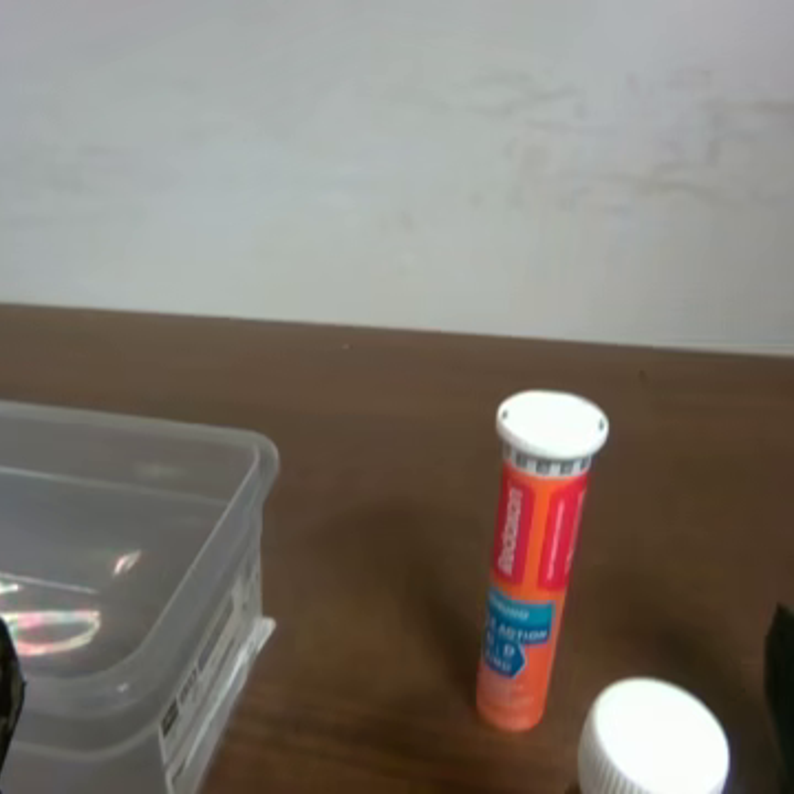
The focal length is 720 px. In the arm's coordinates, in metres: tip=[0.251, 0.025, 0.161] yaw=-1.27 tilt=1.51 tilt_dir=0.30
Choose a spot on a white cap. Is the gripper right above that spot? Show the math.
White cap: at (651, 750)
Going straight down, the gripper lands: below the picture
Gap right in the picture ~ 0.060 m
Gap up in the picture ~ 0.029 m
Picture right, in the arm's axes = (cos(yaw), sin(yaw)) = (cos(-1.27), sin(-1.27)) = (0.296, -0.955)
Picture up, in the arm's axes = (-sin(yaw), cos(yaw)) = (0.955, 0.296)
Move = gap right * picture right + gap up * picture up = 0.060 * (0.296, -0.955) + 0.029 * (0.955, 0.296) = (0.045, -0.049) m
New position = tip + move = (0.251, 0.025) + (0.045, -0.049) = (0.296, -0.024) m
Length of the move = sqrt(0.045**2 + (-0.049)**2) = 0.067 m
Lined up (within 0.02 m)? 0.067 >= 0.02, so no
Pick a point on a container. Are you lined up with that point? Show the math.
Container: at (554, 428)
Going straight down, the gripper lands: below the picture
Gap right in the picture ~ 0.058 m
Gap up in the picture ~ 0.121 m
Picture right, in the arm's axes = (cos(yaw), sin(yaw)) = (cos(-1.27), sin(-1.27)) = (0.296, -0.955)
Picture up, in the arm's axes = (-sin(yaw), cos(yaw)) = (0.955, 0.296)
Move = gap right * picture right + gap up * picture up = 0.058 * (0.296, -0.955) + 0.121 * (0.955, 0.296) = (0.133, -0.020) m
New position = tip + move = (0.251, 0.025) + (0.133, -0.020) = (0.384, 0.005) m
Length of the move = sqrt(0.133**2 + (-0.020)**2) = 0.134 m
Lined up (within 0.02 m)? 0.134 >= 0.02, so no
